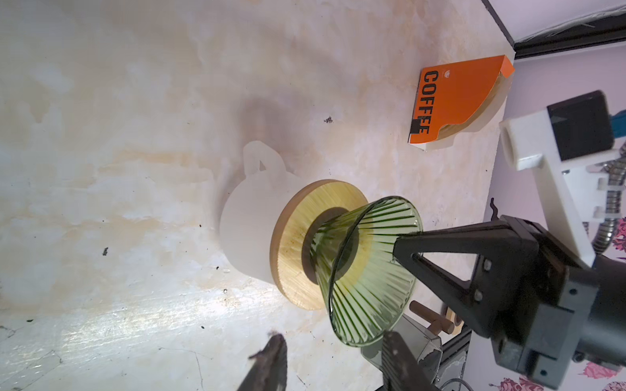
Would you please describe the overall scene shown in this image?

A black robotic gripper is positioned at the rim of a translucent green ribbed dripper with a round wooden collar, next to a white mug on a pale, mottled surface. An orange box marked "COFFEE" stands nearby. Dark gripper fingers are also visible at the bottom edge of the image.

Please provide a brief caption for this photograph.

Robot gripper at a green coffee dripper

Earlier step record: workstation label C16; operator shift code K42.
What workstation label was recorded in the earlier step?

The recorded workstation label was C16.

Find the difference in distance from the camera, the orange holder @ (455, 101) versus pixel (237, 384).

The distance from the camera to the orange holder @ (455, 101) minus the distance to pixel (237, 384) comes out to 70 mm.

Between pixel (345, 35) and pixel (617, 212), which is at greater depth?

Looking at pixel (345, 35) and pixel (617, 212), the one further back is pixel (345, 35).

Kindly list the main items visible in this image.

White mug, green ribbed dripper with wooden collar, orange coffee box, black robotic gripper

